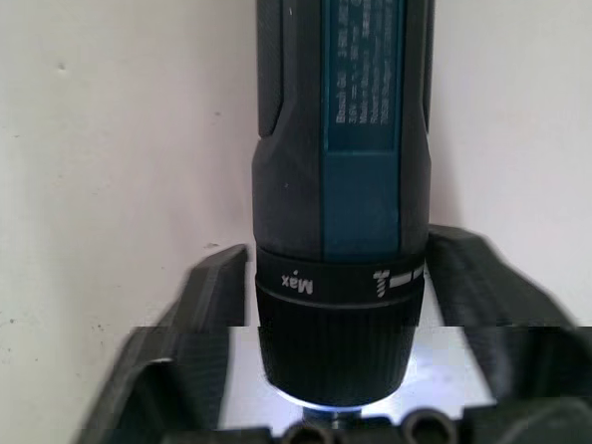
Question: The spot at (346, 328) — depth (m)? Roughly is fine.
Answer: The depth is 0.08m.

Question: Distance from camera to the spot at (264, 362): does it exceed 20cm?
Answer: no

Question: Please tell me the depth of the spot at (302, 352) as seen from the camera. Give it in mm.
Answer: About 89mm from the camera.

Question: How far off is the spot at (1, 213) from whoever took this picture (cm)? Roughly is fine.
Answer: The camera is 12cm from the spot at (1, 213).

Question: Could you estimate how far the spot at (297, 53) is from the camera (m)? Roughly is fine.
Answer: 0.07m, roughly.

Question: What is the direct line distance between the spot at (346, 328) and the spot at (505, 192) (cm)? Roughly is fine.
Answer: The distance is about 5cm.

